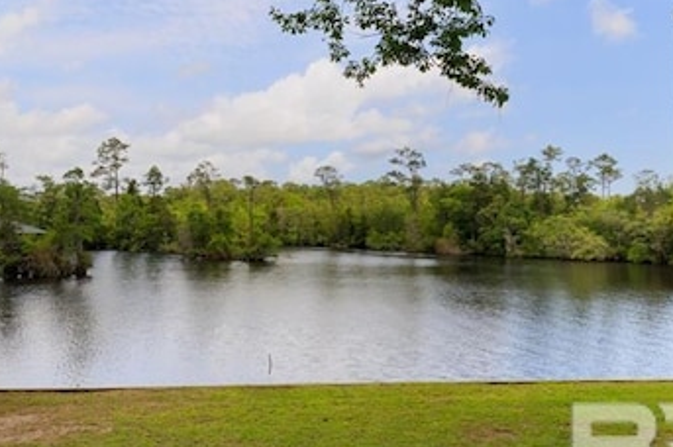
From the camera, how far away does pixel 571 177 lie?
211ft

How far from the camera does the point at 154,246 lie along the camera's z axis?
197 feet

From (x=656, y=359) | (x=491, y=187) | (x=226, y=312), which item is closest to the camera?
(x=656, y=359)

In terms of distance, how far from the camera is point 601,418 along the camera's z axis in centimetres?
706

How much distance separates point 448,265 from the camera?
4785 cm

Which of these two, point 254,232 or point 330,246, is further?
point 330,246

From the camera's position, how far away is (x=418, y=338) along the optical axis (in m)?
18.6

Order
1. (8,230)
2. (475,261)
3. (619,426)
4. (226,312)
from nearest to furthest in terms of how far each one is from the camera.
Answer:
(619,426) → (226,312) → (8,230) → (475,261)

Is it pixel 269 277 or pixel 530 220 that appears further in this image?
pixel 530 220

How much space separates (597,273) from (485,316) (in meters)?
21.8

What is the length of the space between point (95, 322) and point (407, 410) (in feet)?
54.4

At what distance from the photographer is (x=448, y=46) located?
209 inches

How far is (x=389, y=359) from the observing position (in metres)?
15.7

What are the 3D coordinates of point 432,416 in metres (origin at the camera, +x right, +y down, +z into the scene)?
(1.05, 2.12, 7.21)

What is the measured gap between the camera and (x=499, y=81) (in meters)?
5.43

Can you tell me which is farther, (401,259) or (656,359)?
(401,259)

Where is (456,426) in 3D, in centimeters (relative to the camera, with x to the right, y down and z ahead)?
(122, 208, 672)

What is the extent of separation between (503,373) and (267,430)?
28.1 feet

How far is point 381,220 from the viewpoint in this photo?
6880cm

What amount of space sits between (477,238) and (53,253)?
37.2 meters

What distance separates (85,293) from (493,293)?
60.3ft

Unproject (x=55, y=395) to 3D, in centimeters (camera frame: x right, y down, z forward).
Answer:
(-381, 234, 893)

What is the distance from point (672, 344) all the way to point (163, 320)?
1561cm
